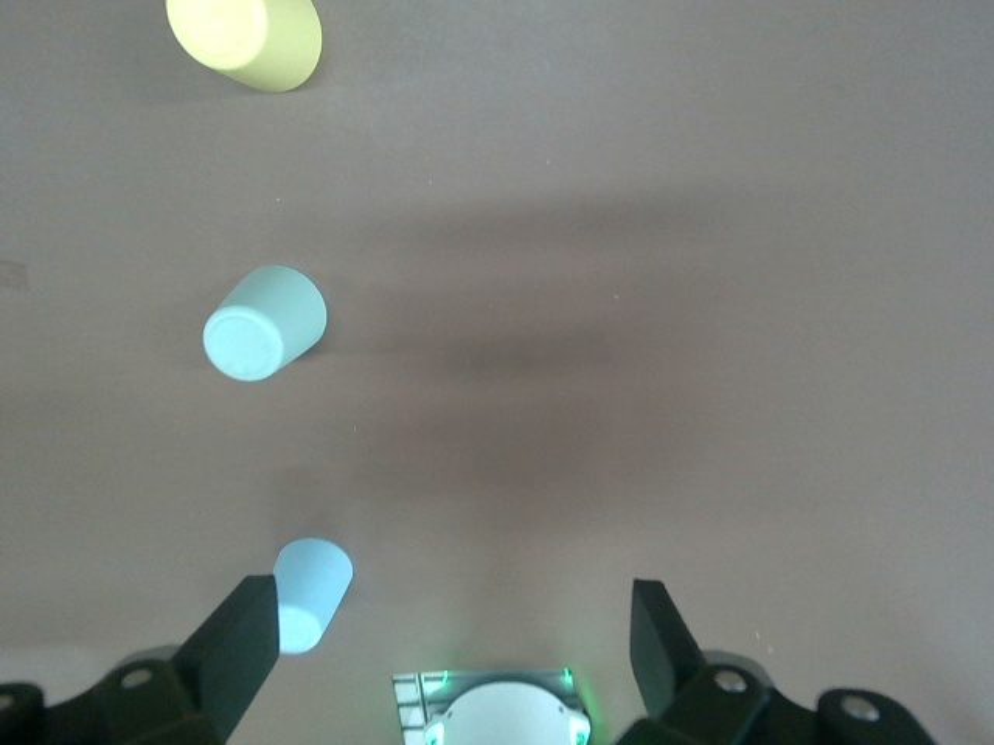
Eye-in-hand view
Prompt: Left or right of the claw is the light blue cup at column 271, row 318?
Response: left

Prompt: how far is the light blue cup at column 271, row 318 in front of gripper along the direction its pointing
Response: ~26.3 centimetres

Prompt: My hand camera: how far up or down to the light blue cup at column 271, row 318 from my aim?
Response: 6.9 centimetres up

